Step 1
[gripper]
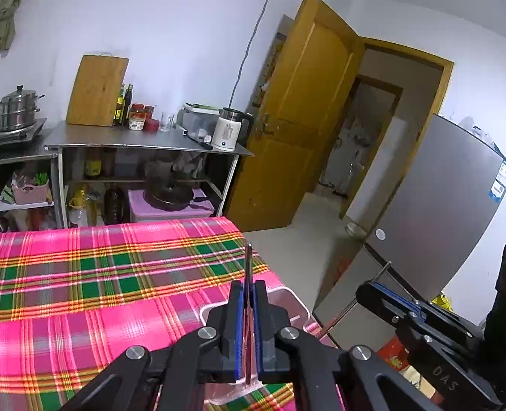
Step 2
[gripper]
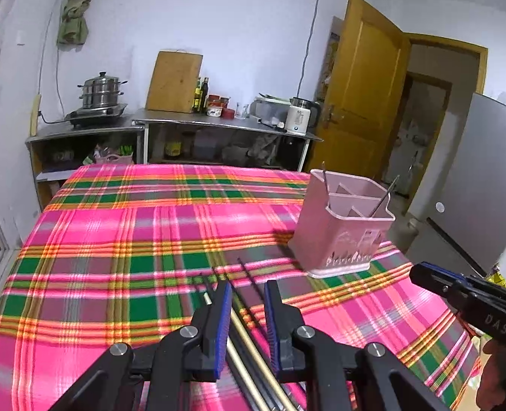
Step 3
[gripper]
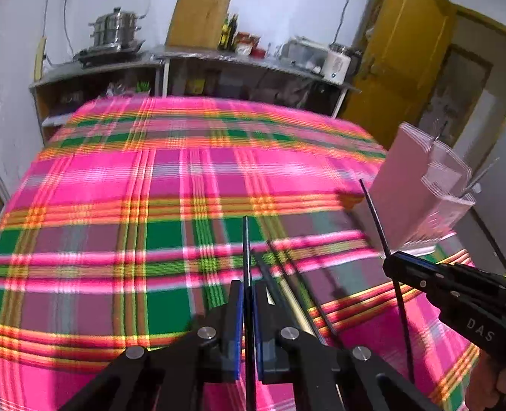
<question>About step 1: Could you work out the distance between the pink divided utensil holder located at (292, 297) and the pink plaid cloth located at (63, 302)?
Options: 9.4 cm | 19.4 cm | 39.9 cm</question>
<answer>39.9 cm</answer>
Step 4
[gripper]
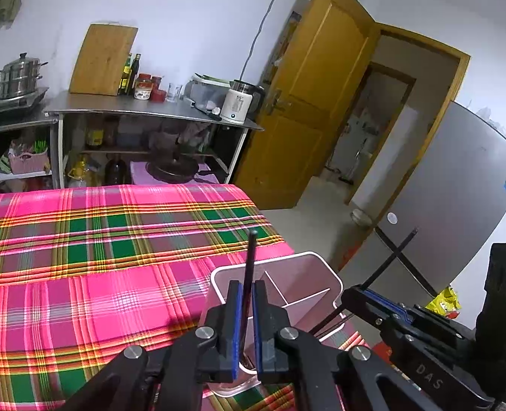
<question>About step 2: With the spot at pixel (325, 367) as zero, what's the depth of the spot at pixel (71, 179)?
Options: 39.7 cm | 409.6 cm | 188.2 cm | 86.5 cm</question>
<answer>39.7 cm</answer>
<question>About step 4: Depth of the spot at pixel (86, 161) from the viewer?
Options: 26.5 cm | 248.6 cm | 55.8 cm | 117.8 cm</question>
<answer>117.8 cm</answer>
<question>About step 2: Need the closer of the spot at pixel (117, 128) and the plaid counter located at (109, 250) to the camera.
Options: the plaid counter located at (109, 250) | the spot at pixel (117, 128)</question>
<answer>the plaid counter located at (109, 250)</answer>
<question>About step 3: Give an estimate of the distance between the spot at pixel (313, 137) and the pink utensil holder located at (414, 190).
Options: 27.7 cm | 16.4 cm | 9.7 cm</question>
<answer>27.7 cm</answer>
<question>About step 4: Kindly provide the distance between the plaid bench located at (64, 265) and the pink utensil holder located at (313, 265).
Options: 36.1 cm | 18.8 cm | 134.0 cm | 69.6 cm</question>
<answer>36.1 cm</answer>
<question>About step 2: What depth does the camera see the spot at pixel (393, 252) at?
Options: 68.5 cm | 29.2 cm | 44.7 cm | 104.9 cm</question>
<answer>44.7 cm</answer>
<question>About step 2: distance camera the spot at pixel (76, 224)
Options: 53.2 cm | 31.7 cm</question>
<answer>31.7 cm</answer>
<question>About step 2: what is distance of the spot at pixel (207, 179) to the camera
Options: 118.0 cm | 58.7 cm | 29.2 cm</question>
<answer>58.7 cm</answer>
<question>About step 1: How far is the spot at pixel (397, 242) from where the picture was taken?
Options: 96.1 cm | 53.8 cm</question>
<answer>96.1 cm</answer>
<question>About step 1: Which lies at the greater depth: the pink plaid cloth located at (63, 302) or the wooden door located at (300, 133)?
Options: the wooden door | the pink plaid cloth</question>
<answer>the wooden door</answer>
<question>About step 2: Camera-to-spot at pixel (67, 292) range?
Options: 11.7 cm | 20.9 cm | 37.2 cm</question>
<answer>20.9 cm</answer>
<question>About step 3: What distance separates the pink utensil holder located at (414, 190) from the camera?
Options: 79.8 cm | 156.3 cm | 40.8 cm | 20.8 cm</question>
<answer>20.8 cm</answer>
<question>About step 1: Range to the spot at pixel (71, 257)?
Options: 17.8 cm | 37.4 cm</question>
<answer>37.4 cm</answer>
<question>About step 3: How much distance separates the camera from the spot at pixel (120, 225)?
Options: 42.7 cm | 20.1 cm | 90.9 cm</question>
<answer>20.1 cm</answer>
